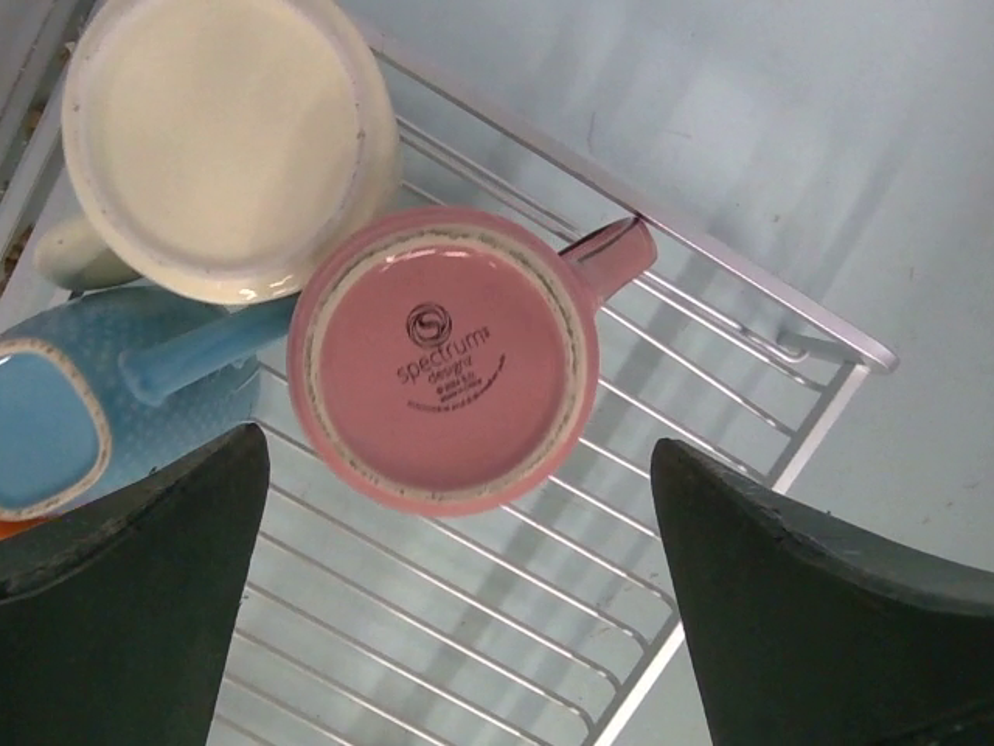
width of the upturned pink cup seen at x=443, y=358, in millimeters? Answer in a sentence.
The upturned pink cup seen at x=443, y=358 is roughly 84 mm across.

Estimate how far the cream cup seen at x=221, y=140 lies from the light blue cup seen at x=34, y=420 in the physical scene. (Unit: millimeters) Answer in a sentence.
Taking depth into account, the light blue cup seen at x=34, y=420 and the cream cup seen at x=221, y=140 are 98 mm apart.

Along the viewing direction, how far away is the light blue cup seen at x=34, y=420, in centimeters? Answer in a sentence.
The distance between the lens and the light blue cup seen at x=34, y=420 is 19.2 cm.

